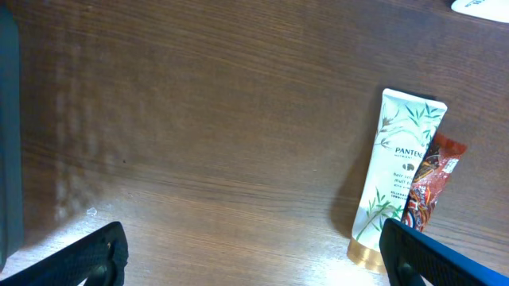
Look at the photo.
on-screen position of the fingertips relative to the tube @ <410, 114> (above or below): Below.
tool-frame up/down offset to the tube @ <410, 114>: 2.8 cm down.
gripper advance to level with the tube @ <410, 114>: 21.1 cm.
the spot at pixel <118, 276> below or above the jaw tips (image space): Below.
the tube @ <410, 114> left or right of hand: Right.
